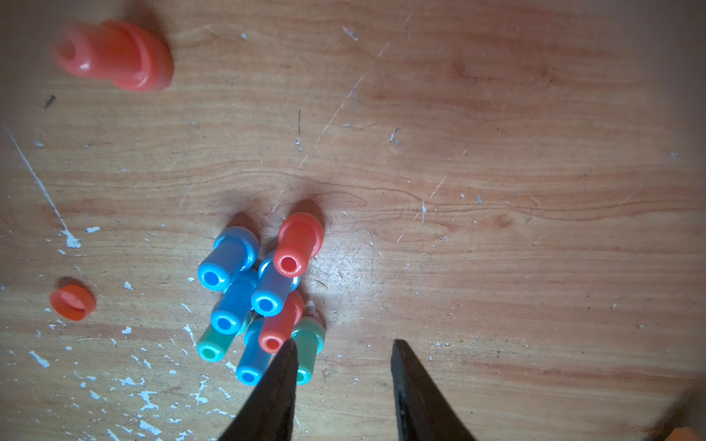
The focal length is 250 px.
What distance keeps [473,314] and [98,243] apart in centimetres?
26.0

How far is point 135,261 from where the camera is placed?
172 millimetres

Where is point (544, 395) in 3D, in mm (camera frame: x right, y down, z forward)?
(156, 132, 195)

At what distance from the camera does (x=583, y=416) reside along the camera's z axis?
0.659 ft

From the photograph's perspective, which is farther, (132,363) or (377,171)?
(132,363)

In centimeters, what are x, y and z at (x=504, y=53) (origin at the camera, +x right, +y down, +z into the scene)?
(7.4, -7.0, 11.5)

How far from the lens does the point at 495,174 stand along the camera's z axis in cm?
13.5

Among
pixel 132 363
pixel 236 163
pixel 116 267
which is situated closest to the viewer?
pixel 236 163

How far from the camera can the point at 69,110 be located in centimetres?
13.6

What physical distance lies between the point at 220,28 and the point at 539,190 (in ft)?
0.60

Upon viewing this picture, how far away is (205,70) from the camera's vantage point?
12.5 centimetres

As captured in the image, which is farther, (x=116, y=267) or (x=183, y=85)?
(x=116, y=267)

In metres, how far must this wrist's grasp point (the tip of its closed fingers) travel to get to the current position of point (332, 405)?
0.16

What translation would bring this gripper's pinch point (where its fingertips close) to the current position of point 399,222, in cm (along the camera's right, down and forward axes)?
(3.1, -4.7, 5.4)

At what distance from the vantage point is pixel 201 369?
20.8 cm

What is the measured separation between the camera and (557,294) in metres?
0.16

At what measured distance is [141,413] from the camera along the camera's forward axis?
0.779 feet

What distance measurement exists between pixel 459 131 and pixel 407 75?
38 millimetres

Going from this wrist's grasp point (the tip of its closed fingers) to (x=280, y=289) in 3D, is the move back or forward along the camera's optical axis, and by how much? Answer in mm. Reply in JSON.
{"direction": "forward", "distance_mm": 39}

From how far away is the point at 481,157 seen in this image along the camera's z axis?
0.13 m

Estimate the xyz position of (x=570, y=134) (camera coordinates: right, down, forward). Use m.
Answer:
(0.114, -0.038, 0.126)

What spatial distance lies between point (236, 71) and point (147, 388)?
26.6 cm

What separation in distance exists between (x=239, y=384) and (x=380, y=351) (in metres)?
0.13

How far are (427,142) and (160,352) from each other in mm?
253

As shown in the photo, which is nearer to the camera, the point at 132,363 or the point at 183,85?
the point at 183,85

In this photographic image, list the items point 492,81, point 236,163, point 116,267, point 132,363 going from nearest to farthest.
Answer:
point 492,81 < point 236,163 < point 116,267 < point 132,363

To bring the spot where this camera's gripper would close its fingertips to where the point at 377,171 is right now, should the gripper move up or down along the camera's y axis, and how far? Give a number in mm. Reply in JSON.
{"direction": "up", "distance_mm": 73}
